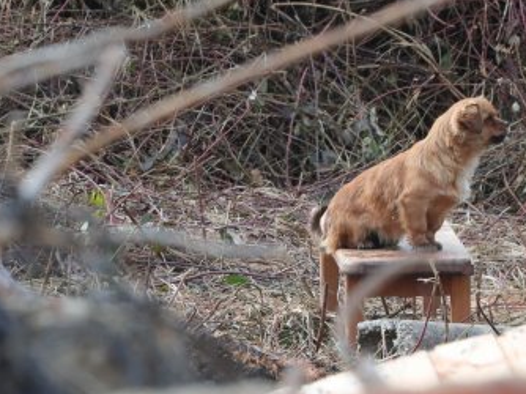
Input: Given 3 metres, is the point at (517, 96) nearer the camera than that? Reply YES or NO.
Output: NO.
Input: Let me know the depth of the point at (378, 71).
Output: About 6.53 metres.
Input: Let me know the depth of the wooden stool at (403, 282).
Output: About 4.52 metres.
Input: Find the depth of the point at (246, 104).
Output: About 6.47 metres.
